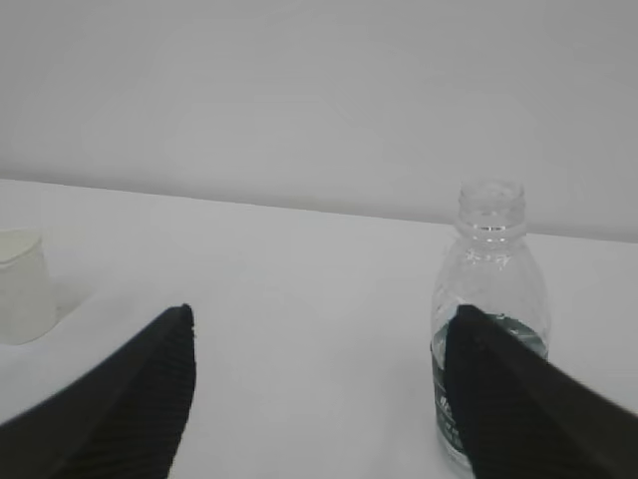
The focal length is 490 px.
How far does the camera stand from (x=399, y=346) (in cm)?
37.6

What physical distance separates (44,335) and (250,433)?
23.3 cm

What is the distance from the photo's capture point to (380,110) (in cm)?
50.8

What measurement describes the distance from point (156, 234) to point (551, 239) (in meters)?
0.437

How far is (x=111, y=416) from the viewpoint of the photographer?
0.076 metres

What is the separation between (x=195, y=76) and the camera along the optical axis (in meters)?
0.577

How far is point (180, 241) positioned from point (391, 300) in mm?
266

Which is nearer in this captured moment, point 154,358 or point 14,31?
point 154,358

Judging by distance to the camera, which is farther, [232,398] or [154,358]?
[232,398]

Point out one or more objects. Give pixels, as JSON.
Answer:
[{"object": "uncapped Nongfu Spring water bottle", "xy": [490, 274]}]

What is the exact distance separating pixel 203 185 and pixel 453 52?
37.0cm

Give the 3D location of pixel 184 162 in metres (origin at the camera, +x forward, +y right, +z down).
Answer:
(0.658, -0.183, -0.079)

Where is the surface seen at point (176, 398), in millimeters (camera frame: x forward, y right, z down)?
(106, -31, 38)

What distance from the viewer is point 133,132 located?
667mm

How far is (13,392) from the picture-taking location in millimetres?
379

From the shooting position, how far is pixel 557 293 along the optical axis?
0.410m

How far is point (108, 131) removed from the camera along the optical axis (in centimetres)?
68.5

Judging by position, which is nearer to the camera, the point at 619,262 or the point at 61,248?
the point at 619,262
